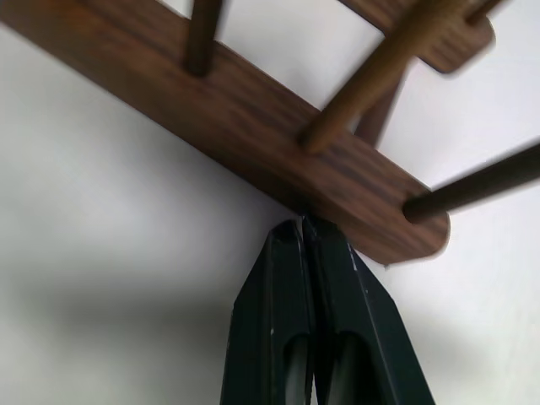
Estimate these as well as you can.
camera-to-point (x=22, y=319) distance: 0.076 metres.
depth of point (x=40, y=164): 0.085 metres.
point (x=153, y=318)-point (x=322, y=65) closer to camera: Point (x=153, y=318).
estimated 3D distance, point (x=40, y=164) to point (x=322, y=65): 0.097 metres.
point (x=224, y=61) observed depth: 0.083 metres.
